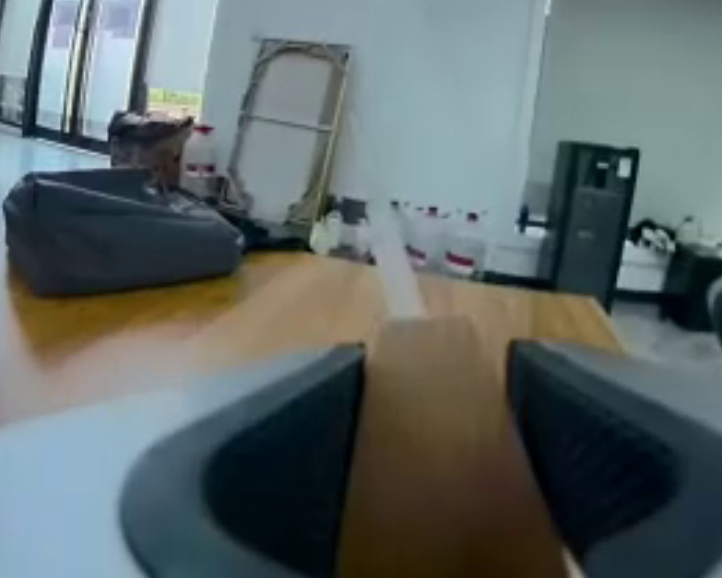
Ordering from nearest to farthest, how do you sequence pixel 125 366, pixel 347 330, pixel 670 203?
pixel 125 366 → pixel 347 330 → pixel 670 203

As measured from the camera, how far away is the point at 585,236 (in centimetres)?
211.0

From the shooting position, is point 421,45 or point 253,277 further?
point 421,45

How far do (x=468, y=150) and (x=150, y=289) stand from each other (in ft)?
7.861

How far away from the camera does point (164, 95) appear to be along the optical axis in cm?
324.1

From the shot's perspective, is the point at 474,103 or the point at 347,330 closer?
the point at 347,330

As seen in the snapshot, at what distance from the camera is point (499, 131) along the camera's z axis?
2.473 meters

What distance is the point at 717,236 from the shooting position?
250.9 cm

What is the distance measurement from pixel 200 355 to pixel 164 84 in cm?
362.6

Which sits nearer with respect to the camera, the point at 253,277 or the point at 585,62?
the point at 253,277

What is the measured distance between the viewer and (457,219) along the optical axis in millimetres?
2657

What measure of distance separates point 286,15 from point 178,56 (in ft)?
4.037

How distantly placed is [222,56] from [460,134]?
1.818m

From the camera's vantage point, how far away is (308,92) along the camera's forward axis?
2545 millimetres

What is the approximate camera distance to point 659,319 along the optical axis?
97.62 inches

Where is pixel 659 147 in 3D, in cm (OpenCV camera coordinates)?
(210.3, -86.7, 237.4)

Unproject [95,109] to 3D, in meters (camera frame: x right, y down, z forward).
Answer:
(-2.642, -1.532, 3.539)

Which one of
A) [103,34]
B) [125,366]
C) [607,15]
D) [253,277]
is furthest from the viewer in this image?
[103,34]

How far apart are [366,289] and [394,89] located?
7.377ft

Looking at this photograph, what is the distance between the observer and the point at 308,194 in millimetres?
2639

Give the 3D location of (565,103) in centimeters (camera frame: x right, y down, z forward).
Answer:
(138.8, -119.2, 240.4)

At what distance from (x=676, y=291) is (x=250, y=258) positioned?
2802mm

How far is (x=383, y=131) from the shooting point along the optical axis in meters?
2.612
